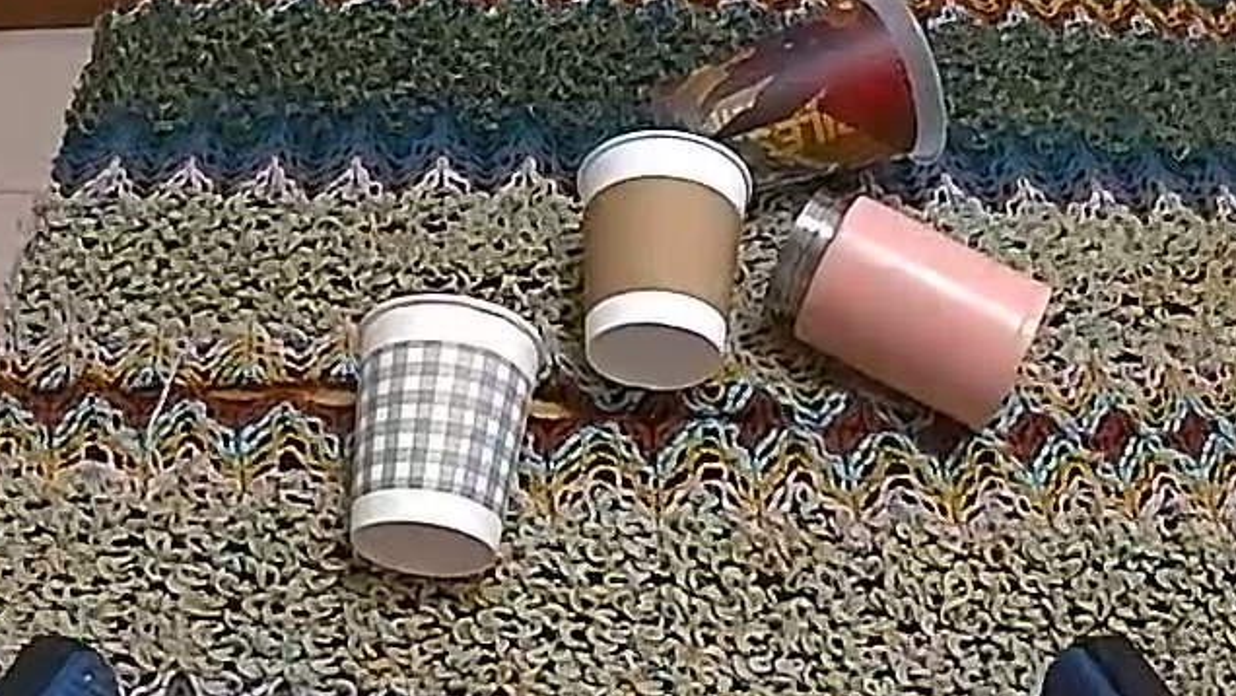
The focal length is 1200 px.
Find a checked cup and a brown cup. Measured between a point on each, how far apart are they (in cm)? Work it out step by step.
Checked cup: at (434, 434), depth ≈ 40.5 cm
Brown cup: at (657, 259), depth ≈ 44.4 cm
Difference in the image plane ≈ 10.0 cm
Depth difference = 44.4 - 40.5 = 3.9 cm
Distance = sqrt(difference in the image plane^2 + depth difference^2) = sqrt(10.0^2 + 3.9^2) = 10.7 cm
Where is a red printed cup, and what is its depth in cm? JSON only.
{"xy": [813, 84], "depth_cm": 49.5}
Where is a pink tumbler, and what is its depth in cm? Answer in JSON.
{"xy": [910, 304], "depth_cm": 44.2}
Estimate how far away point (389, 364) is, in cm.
42.0
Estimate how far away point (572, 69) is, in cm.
58.5
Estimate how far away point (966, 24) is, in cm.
61.3
